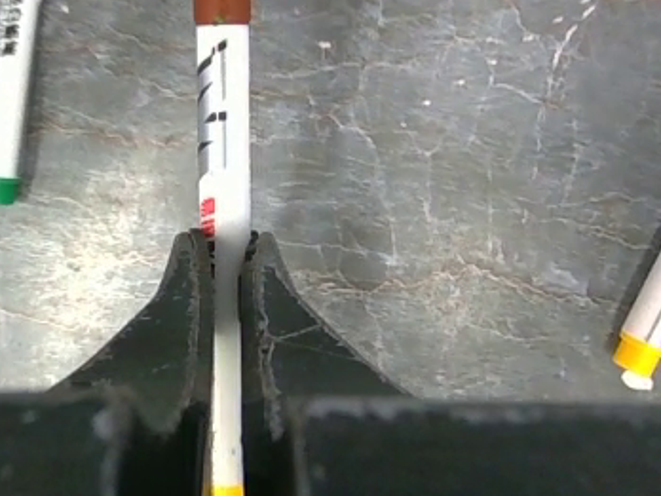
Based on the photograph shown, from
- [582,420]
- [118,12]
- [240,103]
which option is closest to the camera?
[582,420]

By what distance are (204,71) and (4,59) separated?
7.6cm

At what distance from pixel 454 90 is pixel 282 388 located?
0.410ft

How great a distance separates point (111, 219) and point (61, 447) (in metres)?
0.167

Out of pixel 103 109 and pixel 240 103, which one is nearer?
pixel 240 103

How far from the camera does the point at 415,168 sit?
18.9 centimetres

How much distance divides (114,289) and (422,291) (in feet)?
0.264

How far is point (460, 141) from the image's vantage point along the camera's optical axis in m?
0.188

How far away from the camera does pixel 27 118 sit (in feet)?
0.608

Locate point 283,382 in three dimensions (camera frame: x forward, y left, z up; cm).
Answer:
(8.1, 0.5, -1.4)

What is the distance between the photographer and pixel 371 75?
0.610 feet

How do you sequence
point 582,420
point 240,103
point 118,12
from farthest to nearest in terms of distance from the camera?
point 118,12, point 240,103, point 582,420

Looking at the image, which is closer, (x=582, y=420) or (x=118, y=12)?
(x=582, y=420)

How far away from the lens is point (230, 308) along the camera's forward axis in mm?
105

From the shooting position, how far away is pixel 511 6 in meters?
0.183

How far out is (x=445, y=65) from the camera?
18.5cm

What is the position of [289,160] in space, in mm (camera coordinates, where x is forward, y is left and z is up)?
(189, 11, 22)

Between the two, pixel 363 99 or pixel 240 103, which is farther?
pixel 363 99

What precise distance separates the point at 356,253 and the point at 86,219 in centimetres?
7.2

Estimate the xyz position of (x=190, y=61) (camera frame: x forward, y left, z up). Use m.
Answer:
(0.186, 0.036, 0.048)

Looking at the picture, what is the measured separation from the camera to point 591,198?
189mm

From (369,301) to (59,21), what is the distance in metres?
0.110

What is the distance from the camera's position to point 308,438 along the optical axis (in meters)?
0.037
